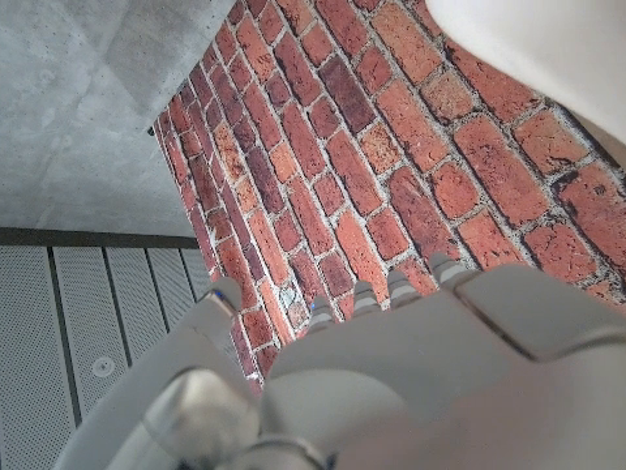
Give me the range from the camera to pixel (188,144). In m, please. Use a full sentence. Measured from the camera, pixel (188,144) is 0.927 m away.
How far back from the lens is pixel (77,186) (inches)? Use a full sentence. Relative to the camera, pixel (77,186) sits at a depth of 46.0 in.
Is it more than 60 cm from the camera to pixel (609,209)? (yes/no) no
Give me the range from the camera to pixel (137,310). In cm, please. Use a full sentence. Along the camera's viewing axis, pixel (137,310) is 136.9 cm out.
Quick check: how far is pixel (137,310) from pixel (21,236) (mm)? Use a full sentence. The segment joining pixel (137,310) and pixel (21,236) has a length of 501 mm.
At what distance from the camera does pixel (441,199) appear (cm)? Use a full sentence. Pixel (441,199) appears at a camera distance of 51.0 cm.
